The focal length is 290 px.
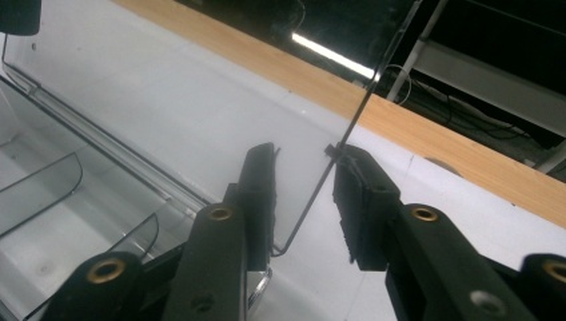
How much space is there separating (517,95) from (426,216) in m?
1.553

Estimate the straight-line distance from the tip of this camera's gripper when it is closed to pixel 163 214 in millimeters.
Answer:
66

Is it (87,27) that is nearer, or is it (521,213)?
(521,213)

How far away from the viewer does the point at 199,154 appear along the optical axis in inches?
7.75

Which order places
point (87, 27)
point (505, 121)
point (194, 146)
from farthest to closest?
point (505, 121)
point (87, 27)
point (194, 146)

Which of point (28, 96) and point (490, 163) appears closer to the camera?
point (28, 96)

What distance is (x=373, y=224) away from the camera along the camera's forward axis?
0.078 metres

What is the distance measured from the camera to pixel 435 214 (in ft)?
0.229

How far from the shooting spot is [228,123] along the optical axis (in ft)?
0.734

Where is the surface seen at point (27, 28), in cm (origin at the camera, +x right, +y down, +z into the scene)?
(-11.9, -6.1, 13.5)

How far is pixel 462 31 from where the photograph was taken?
121.1cm

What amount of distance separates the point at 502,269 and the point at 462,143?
27.5 centimetres

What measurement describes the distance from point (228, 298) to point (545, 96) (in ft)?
5.289

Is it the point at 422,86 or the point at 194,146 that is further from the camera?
the point at 422,86

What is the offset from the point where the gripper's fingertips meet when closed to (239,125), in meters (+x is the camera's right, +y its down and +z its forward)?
(-0.042, -0.034, 0.112)

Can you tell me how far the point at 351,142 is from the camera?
0.235 meters

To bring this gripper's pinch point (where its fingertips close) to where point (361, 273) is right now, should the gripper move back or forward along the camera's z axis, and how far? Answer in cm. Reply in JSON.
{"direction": "forward", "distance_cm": 4.6}

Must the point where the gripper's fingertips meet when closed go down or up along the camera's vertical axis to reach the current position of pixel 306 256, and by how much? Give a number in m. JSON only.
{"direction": "down", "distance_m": 0.046}

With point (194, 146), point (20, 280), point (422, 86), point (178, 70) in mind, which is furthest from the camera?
point (422, 86)

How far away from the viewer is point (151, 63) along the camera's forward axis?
0.261m

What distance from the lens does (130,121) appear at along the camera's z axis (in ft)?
0.678

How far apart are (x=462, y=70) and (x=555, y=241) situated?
1.340 m

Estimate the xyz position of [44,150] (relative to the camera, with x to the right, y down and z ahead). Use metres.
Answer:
(-0.143, -0.006, 0.173)

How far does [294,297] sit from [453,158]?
0.217 meters

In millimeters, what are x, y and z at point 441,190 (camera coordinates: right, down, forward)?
(118, 23, 215)

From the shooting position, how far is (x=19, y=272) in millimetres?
127
